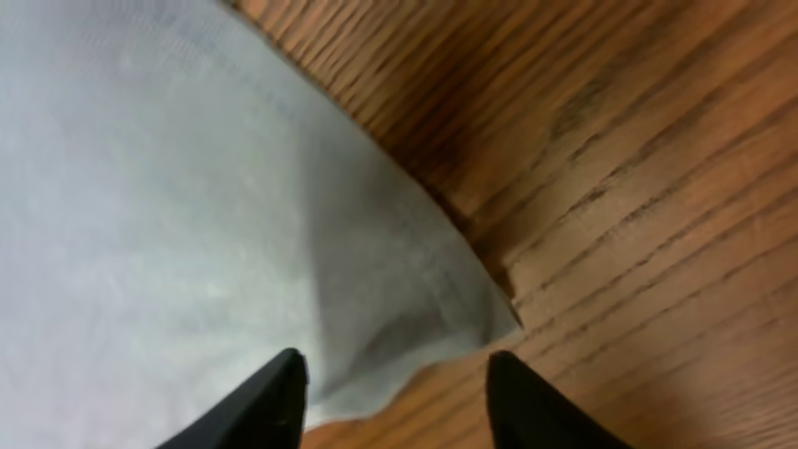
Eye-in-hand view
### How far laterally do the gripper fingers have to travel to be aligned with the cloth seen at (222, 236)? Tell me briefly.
Approximately 48 millimetres left.

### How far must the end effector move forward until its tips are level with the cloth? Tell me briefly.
Estimated 28 millimetres.

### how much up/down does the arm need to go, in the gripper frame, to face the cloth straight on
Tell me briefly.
21 millimetres up.

